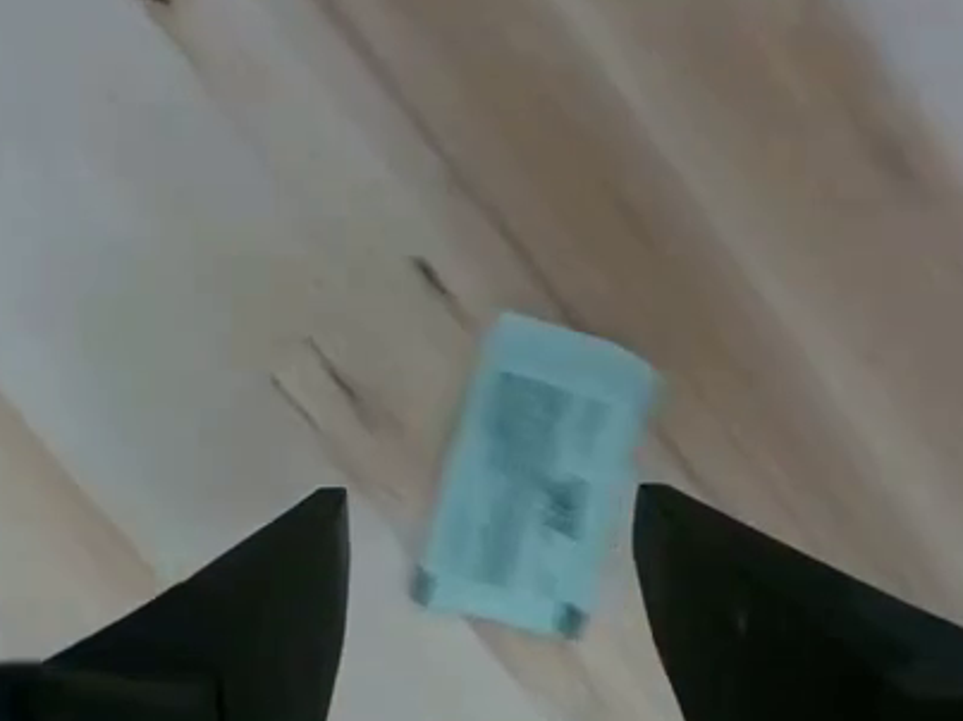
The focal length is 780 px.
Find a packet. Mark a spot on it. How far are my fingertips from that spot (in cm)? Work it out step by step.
Where the fingertips would meet: pixel (500, 524), depth ≈ 11.0 cm
Packet: pixel (534, 473), depth ≈ 15.1 cm
Ahead = object depth − fingertip depth = 15.1 − 11.0 = 4.1 cm
Right of the fingertips ≈ 1.0 cm
Down from the fingertips ≈ -0.3 cm
Distance = √(ahead² + right² + down²) = √(4.1² + 1.0² + (-0.3)²) = 4.2 cm
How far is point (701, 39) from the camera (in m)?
0.14
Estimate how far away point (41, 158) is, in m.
0.14
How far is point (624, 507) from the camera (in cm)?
15.2
